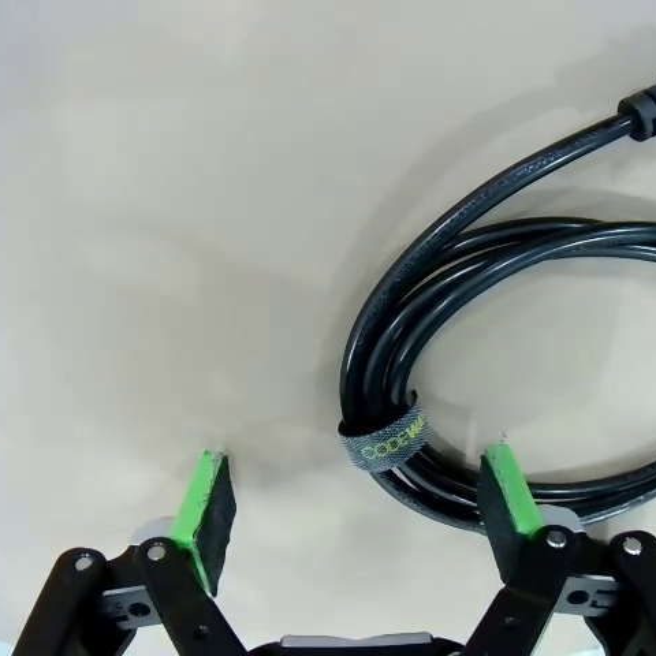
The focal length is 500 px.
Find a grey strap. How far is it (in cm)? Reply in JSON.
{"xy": [380, 444], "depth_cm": 13.2}
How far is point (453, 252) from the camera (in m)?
0.12
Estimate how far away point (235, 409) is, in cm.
14.4
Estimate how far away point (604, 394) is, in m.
0.15
